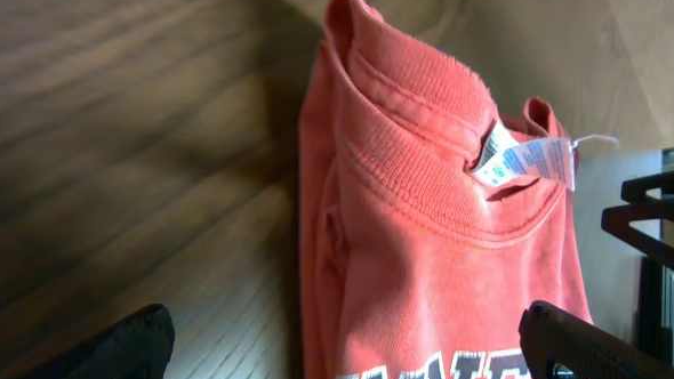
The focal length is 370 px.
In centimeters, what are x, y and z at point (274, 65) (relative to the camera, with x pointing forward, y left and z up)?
(15.6, 2.6, 5.2)

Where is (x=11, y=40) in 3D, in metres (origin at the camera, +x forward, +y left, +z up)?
(0.103, 0.088, 0.041)

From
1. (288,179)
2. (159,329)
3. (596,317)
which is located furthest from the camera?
(596,317)

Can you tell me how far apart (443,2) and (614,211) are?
0.177 m

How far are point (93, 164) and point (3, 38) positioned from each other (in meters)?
0.039

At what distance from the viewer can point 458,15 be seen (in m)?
0.264

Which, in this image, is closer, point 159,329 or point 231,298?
point 159,329

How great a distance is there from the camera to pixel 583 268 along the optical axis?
1.064 feet

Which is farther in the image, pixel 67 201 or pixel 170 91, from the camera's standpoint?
pixel 170 91

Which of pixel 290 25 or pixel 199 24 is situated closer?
pixel 199 24

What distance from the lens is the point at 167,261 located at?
0.117 meters

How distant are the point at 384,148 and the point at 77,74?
0.095m

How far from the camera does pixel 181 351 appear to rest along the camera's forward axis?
0.115 meters

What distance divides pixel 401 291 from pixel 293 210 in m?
0.054

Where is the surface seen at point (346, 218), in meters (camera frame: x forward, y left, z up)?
(0.128, -0.003, -0.010)

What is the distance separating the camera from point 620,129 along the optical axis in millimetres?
501

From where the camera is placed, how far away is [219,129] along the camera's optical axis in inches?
5.34

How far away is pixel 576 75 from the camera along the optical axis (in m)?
0.414

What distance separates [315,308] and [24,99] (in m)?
0.109

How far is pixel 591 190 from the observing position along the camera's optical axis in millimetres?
376

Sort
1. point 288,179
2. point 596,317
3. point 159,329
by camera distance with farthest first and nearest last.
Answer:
point 596,317 > point 288,179 > point 159,329

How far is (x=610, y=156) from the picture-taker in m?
0.445

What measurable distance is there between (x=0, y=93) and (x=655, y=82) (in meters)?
0.844
